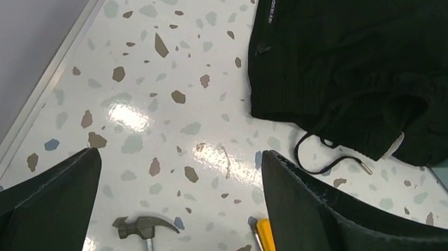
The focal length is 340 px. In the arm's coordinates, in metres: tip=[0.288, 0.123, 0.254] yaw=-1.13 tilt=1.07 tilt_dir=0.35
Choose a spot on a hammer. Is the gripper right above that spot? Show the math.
Hammer: at (142, 227)
Spot straight below the gripper: (155, 167)
Gap right in the picture ~ -0.012 m
Gap up in the picture ~ -0.063 m
Picture right, in the arm's axes = (cos(yaw), sin(yaw)) = (cos(-1.13), sin(-1.13)) = (0.427, -0.904)
Picture up, in the arm's axes = (-sin(yaw), cos(yaw)) = (0.904, 0.427)
Move = gap right * picture right + gap up * picture up = -0.012 * (0.427, -0.904) + (-0.063) * (0.904, 0.427) = (-0.062, -0.016) m
New position = tip + move = (0.288, 0.123) + (-0.062, -0.016) = (0.226, 0.107) m
Length of the move = sqrt((-0.062)**2 + (-0.016)**2) = 0.064 m
Lined up (within 0.02 m)? 0.064 >= 0.02, so no
